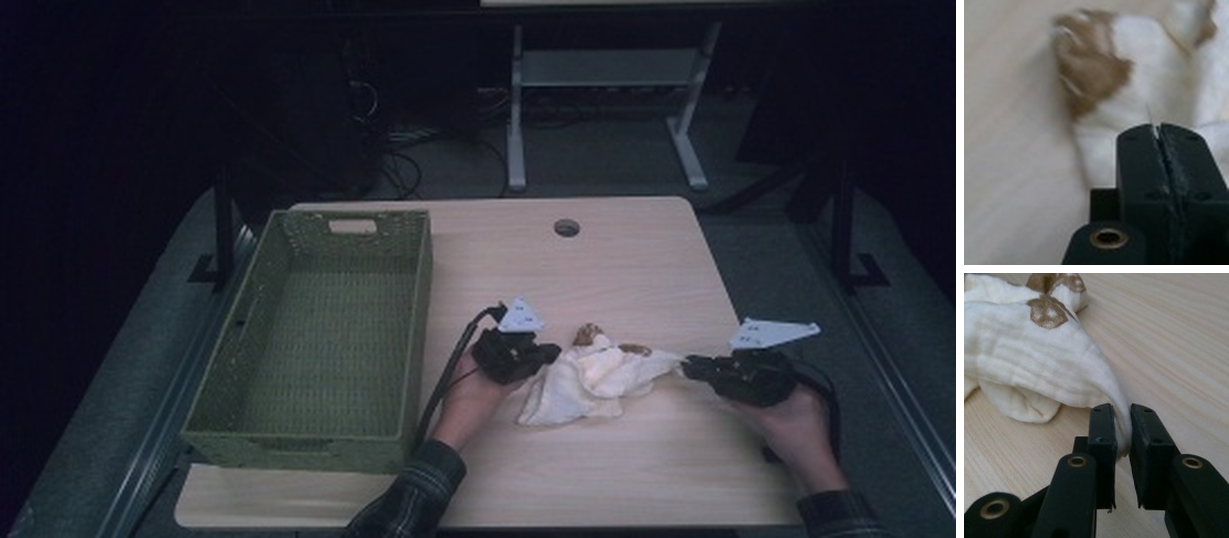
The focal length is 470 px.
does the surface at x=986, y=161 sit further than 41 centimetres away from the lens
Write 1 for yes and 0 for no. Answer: 0
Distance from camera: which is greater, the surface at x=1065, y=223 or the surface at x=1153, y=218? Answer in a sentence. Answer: When the surface at x=1065, y=223 and the surface at x=1153, y=218 are compared by camera distance, the farther is the surface at x=1065, y=223.
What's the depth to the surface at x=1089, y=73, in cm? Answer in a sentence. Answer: The distance from the camera to the surface at x=1089, y=73 comes out to 16.9 centimetres.
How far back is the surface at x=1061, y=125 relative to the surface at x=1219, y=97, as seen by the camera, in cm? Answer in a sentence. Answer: The additional distance from the camera to the surface at x=1061, y=125, beyond the surface at x=1219, y=97, is 3.7 centimetres.
